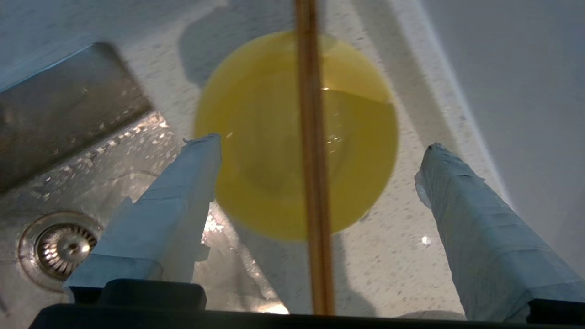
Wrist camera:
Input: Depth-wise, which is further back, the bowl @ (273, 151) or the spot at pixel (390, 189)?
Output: The spot at pixel (390, 189)
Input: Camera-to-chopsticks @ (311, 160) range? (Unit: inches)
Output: 7.4 inches
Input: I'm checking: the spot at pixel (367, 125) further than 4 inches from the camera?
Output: Yep
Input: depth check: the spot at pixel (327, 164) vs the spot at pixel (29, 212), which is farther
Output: The spot at pixel (29, 212)
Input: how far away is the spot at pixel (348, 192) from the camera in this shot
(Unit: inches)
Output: 7.6 inches
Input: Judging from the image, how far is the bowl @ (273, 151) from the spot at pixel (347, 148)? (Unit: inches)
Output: 2.0 inches
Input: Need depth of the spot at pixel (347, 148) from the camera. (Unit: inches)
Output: 7.9 inches
